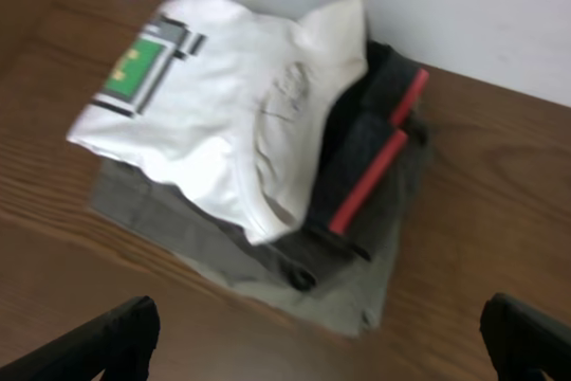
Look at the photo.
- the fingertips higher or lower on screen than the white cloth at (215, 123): Lower.
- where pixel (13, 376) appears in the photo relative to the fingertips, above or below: Below.
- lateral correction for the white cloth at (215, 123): 89 mm to the left.
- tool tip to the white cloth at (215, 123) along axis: 213 mm.
